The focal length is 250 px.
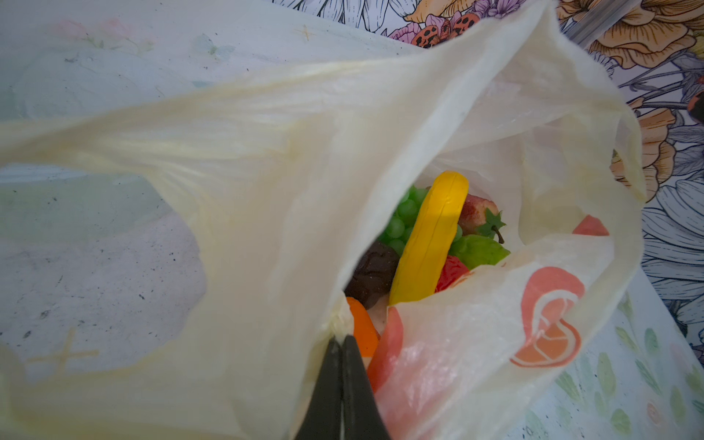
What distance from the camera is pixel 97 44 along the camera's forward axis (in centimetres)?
25.2

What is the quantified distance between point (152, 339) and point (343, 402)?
0.579 feet

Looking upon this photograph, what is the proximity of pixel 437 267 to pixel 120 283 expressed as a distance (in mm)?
237

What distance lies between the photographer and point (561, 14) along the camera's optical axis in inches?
20.70

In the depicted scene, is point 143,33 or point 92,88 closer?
point 92,88

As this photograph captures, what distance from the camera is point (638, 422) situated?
12.07 inches

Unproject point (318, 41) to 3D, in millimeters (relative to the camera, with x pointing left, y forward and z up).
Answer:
(39, 387, 250)

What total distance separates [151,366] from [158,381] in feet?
0.035

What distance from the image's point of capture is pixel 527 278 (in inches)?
4.55

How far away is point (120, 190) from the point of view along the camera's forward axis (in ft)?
0.671

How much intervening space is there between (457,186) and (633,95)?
60.8cm

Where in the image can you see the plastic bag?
[267, 191]

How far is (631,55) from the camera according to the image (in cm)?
50.4

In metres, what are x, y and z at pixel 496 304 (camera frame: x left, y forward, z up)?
(-0.065, 0.104, -0.037)

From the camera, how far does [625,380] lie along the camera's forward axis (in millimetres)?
328

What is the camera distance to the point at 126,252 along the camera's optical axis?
189mm

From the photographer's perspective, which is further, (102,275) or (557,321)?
(102,275)

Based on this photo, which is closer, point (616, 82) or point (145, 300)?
point (145, 300)
